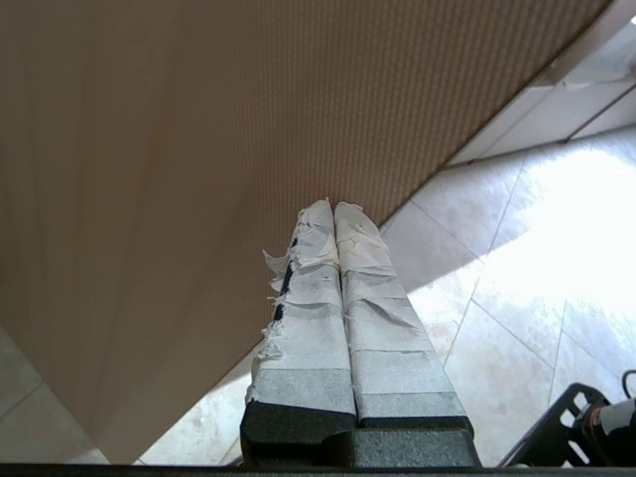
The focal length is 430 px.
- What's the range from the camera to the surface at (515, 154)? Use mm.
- about 1939 mm
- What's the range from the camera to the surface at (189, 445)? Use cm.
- about 77.7 cm
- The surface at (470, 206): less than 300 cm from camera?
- yes
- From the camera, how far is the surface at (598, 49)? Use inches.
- about 55.4 in
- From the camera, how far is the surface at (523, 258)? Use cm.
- about 156.0 cm
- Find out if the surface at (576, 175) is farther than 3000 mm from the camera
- no
